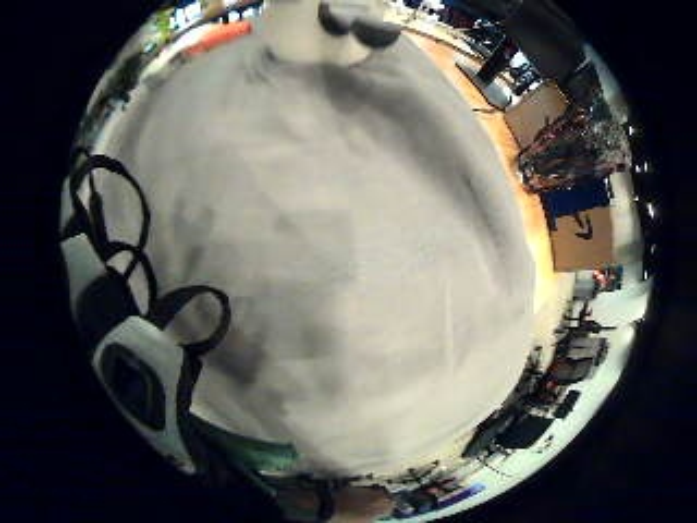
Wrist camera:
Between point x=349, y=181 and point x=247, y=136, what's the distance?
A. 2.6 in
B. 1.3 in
A.
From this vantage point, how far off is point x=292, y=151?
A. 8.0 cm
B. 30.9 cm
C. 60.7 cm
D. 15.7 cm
A.
